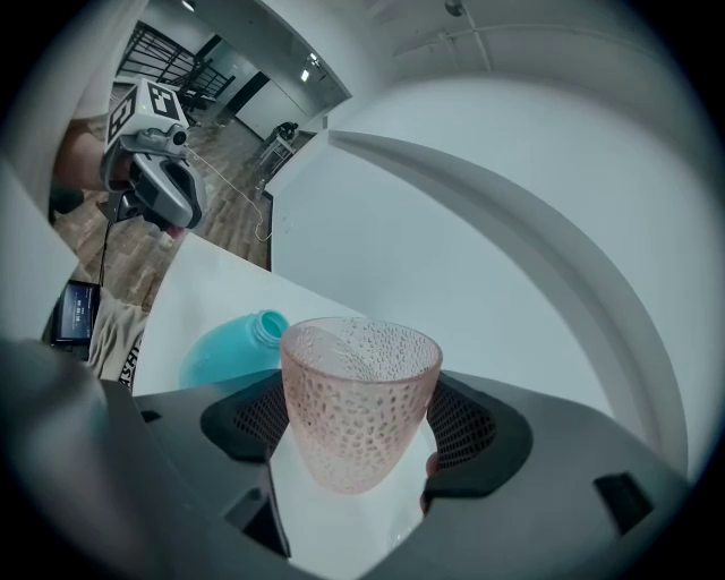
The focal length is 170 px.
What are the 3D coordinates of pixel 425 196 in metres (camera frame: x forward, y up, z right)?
(0.807, 0.485, 0.348)

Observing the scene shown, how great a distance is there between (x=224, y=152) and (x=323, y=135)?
189.9 centimetres

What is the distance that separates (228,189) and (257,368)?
8.866 ft

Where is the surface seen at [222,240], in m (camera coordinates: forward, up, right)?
(1.272, 0.430, -1.230)

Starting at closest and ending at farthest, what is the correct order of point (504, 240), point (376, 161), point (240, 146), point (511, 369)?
point (511, 369), point (504, 240), point (376, 161), point (240, 146)

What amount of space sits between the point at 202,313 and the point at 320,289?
811 millimetres

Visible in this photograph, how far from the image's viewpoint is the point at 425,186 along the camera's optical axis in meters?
0.832

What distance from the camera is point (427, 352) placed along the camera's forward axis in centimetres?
8.7

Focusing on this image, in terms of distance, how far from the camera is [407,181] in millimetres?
929

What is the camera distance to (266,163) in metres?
3.514

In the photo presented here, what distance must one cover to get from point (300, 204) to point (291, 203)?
0.978ft

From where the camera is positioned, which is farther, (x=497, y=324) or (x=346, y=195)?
(x=346, y=195)

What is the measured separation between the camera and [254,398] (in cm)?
5.4

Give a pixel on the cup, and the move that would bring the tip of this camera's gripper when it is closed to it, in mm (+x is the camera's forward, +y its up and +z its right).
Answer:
(360, 385), offset (-57, 23, 7)

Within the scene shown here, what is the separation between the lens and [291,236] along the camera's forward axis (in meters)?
1.516

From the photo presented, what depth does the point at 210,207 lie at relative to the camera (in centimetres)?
133.4

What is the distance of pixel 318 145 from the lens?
229.4 centimetres

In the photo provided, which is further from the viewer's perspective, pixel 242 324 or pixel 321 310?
pixel 321 310
